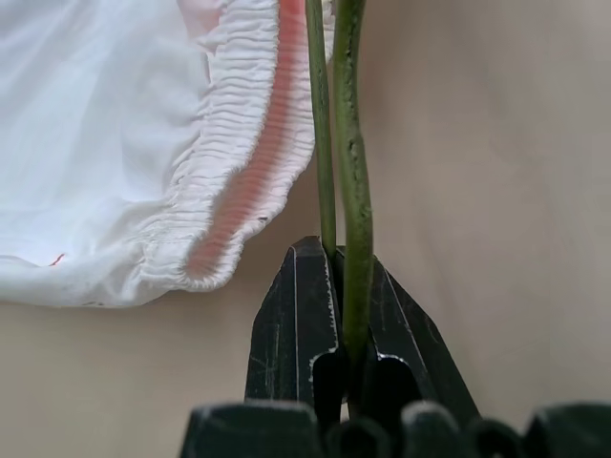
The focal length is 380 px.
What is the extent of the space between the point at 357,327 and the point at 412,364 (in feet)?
0.033

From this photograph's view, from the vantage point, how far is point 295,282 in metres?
0.070

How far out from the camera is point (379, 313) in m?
0.064

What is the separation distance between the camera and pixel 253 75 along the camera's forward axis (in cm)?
11.5

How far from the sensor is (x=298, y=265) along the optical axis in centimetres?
7.4

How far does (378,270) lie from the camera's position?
73 mm

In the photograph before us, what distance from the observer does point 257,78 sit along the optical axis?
11.5 centimetres

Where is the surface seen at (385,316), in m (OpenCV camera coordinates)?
(0.014, 0.015, 0.064)

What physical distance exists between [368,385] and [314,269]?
0.075 feet

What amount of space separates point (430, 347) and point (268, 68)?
0.299 feet

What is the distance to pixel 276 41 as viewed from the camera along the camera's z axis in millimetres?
113

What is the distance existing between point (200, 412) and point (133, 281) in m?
0.070

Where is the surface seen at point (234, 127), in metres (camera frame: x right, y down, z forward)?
(-0.021, -0.031, 0.116)

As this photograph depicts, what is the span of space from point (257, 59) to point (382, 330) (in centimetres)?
9.1

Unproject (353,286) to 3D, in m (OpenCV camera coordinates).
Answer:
(0.009, 0.010, 0.062)

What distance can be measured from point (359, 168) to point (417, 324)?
29 millimetres

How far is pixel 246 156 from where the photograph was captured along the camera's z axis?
4.44 inches

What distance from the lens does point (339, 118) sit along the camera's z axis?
5.9cm
